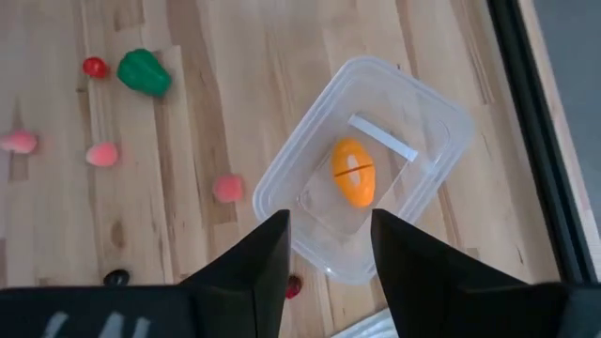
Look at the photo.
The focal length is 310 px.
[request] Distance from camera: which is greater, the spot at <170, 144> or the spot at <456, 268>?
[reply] spot at <170, 144>
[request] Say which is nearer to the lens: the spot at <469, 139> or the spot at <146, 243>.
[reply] spot at <469, 139>
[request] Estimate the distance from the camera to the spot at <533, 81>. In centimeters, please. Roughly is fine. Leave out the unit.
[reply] 31
